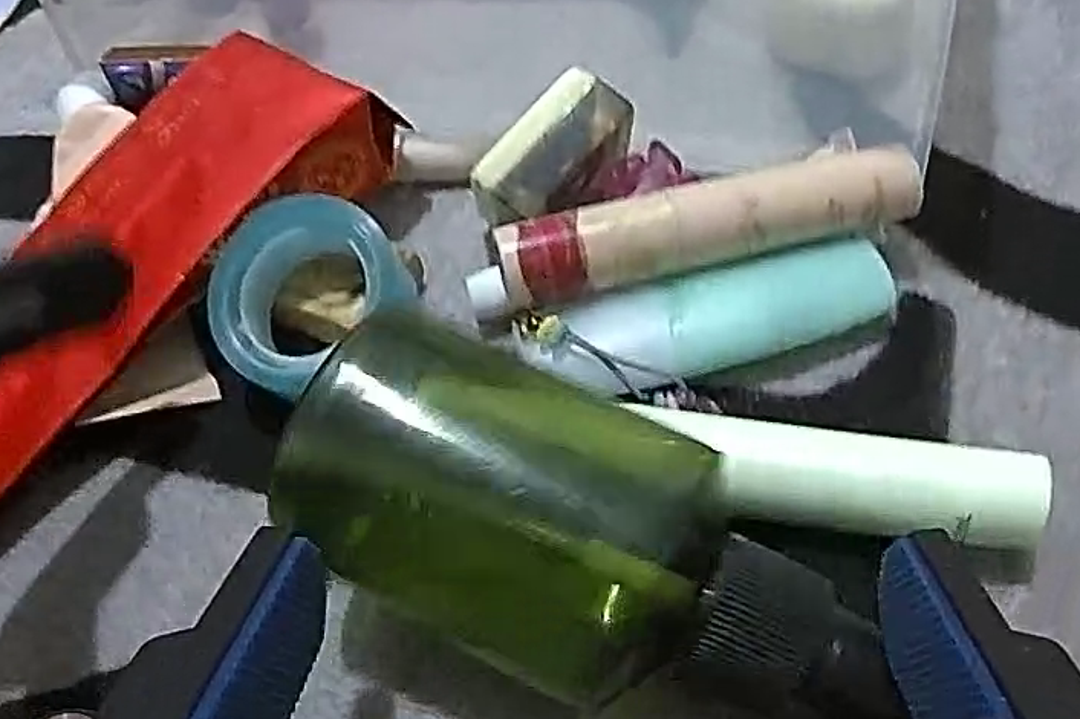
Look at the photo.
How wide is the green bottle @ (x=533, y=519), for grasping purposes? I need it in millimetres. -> About 37 millimetres, judging by the image.
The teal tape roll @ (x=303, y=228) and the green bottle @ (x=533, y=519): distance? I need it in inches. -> That's roughly 3.8 inches.
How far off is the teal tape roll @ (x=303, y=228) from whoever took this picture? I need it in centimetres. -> Approximately 18.3 centimetres.
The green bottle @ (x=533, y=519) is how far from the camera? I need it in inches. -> The green bottle @ (x=533, y=519) sits about 4.4 inches away.
